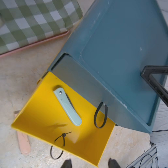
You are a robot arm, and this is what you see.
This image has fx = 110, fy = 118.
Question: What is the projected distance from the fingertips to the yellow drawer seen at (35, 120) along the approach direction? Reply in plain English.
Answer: Along the tool axis, the yellow drawer seen at (35, 120) sits beyond the tool tip by 120 millimeters.

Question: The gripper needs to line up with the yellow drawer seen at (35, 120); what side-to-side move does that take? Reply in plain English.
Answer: The side-to-side move that centers the gripper on the yellow drawer seen at (35, 120) is 105 millimeters left.

